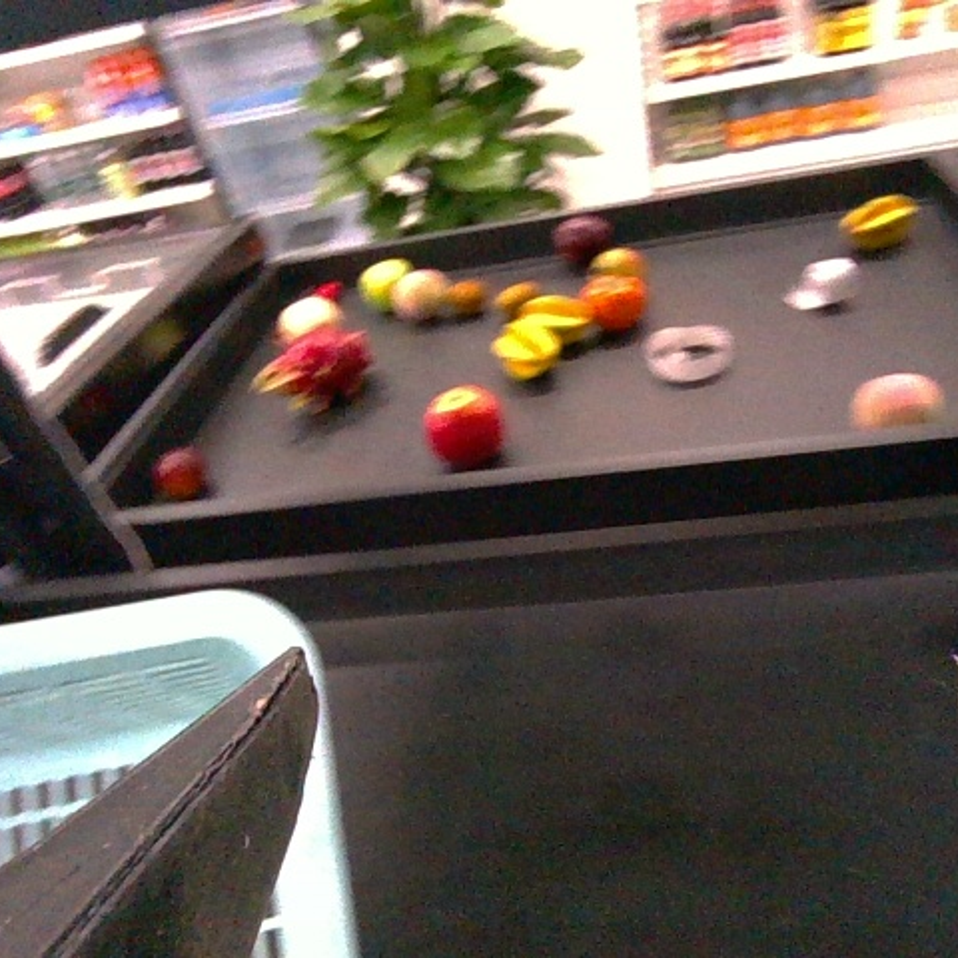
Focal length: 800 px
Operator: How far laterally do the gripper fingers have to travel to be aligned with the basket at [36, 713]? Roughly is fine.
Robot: 23 cm left.
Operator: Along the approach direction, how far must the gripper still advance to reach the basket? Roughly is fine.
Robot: 16 cm.
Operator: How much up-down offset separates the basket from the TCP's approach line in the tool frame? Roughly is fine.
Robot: 18 cm down.
